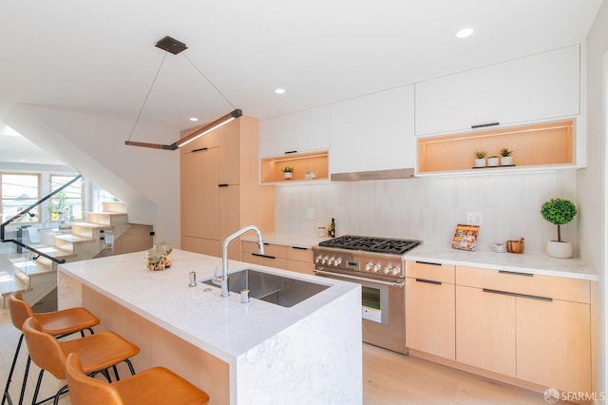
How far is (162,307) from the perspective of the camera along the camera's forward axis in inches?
53.9

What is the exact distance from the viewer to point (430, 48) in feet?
7.02

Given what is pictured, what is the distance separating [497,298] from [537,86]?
5.22 feet

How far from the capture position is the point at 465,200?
9.06ft

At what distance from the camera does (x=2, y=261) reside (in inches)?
150

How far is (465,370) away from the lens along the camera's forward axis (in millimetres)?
2326

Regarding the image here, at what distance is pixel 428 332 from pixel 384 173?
4.72 ft

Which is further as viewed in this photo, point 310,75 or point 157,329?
point 310,75

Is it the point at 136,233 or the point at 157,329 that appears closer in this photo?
the point at 157,329

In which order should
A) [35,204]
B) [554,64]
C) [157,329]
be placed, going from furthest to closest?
[35,204] → [554,64] → [157,329]

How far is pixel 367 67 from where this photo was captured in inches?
96.0

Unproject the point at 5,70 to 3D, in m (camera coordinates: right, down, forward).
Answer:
(-2.45, -1.08, 2.43)

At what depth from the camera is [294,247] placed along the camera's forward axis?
3.21 metres

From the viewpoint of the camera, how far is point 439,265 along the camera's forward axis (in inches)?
93.0

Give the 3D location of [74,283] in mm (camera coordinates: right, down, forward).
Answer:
(-1831, 648, 2361)

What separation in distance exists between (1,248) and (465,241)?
543 centimetres

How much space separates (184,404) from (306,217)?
2.78 meters

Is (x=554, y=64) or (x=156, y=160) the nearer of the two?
(x=554, y=64)

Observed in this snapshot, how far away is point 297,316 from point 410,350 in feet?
5.93

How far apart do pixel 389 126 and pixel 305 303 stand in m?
2.06

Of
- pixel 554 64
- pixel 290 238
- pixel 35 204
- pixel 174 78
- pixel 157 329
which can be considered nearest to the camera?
pixel 157 329

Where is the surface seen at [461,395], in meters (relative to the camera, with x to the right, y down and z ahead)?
(1.10, 1.34, 2.07)

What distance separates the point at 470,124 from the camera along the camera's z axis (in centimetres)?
244
